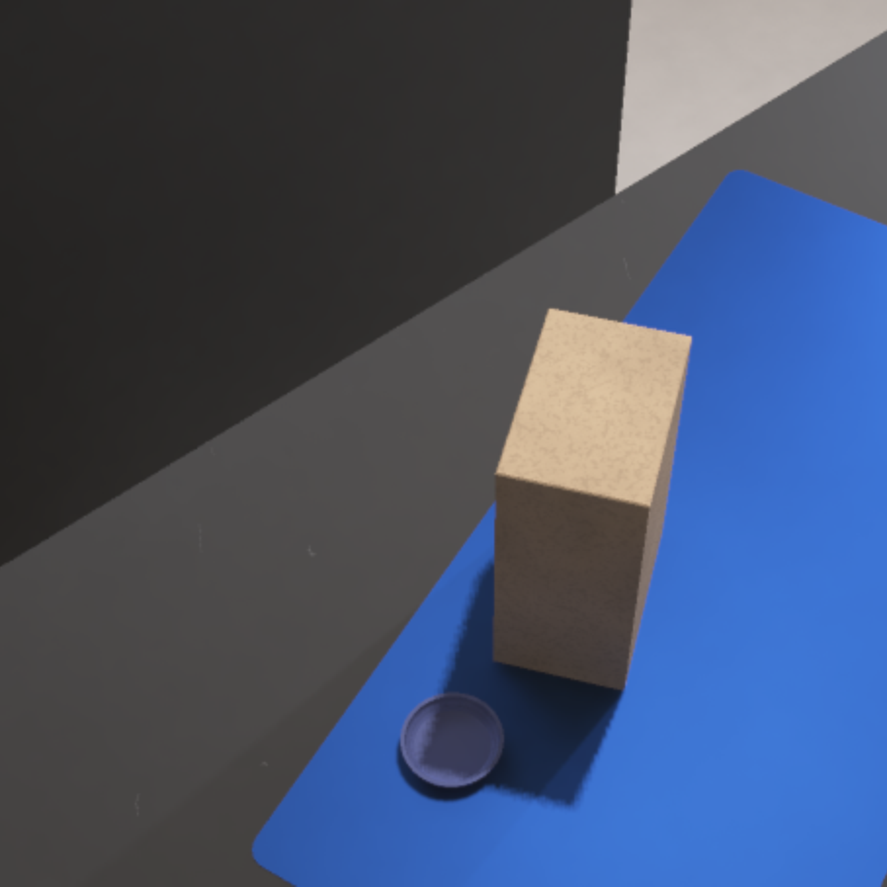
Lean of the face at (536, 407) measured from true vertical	90°
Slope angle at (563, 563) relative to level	90°
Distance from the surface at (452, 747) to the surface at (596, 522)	6 inches
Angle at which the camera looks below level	53°
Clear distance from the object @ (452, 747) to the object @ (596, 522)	1 inch
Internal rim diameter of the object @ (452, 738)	2 inches
